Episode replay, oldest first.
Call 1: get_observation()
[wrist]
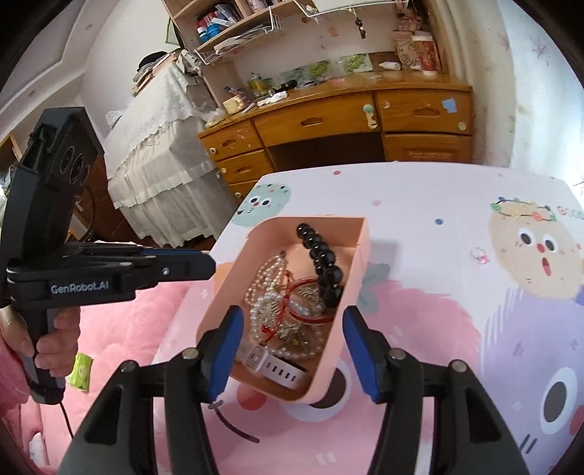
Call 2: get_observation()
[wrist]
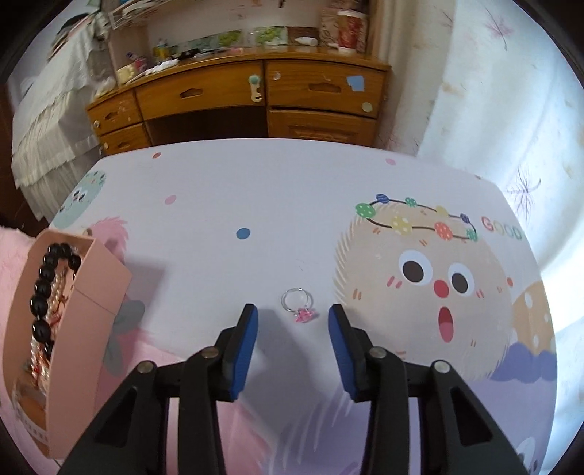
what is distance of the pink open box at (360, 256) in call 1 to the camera 7.6 inches
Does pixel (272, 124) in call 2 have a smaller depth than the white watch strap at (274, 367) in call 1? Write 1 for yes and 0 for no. 0
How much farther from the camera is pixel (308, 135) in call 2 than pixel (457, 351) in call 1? 19.4 inches
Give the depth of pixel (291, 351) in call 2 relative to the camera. 4.6 inches
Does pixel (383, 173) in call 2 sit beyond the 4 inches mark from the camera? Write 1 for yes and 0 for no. 1
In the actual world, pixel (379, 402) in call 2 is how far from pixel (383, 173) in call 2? 8.2 inches
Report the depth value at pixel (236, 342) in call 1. 4.0 inches
